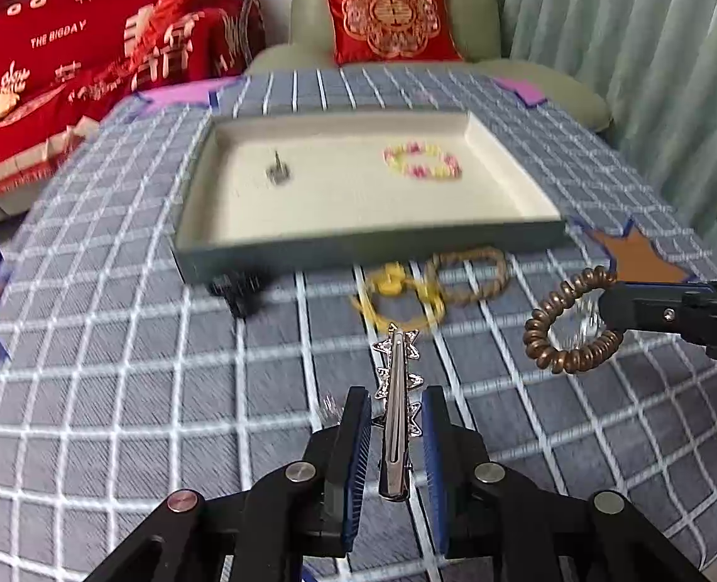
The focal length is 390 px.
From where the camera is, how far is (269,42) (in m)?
1.436

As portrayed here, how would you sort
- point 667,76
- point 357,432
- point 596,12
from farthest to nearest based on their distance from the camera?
point 596,12
point 667,76
point 357,432

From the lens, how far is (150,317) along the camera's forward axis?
233mm

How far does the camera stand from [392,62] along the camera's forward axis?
3.318 ft

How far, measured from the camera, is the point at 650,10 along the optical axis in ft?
1.902

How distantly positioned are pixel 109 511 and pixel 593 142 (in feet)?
2.204

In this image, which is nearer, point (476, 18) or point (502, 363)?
point (502, 363)

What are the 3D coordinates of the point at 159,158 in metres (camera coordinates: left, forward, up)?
(0.226, 0.376, 0.147)

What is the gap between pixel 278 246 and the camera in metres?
0.238

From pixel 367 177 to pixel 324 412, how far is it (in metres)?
0.224

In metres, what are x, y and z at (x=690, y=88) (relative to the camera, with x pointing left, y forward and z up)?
(-0.753, 0.557, 0.486)

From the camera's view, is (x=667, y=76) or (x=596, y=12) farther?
(x=596, y=12)

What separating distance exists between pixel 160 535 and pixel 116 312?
22.6cm

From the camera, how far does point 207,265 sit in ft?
0.785

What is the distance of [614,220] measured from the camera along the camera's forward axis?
0.336 m

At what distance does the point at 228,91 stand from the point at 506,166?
43.3 cm

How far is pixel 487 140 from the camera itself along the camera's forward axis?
376 millimetres

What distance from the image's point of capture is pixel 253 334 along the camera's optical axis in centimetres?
22.8

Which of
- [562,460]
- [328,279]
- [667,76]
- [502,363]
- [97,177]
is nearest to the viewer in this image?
[562,460]

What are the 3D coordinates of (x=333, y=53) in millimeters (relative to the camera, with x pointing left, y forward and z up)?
(92, 1038, 732)

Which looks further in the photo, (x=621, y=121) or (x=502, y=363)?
(x=621, y=121)

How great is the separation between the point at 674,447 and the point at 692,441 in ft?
0.070
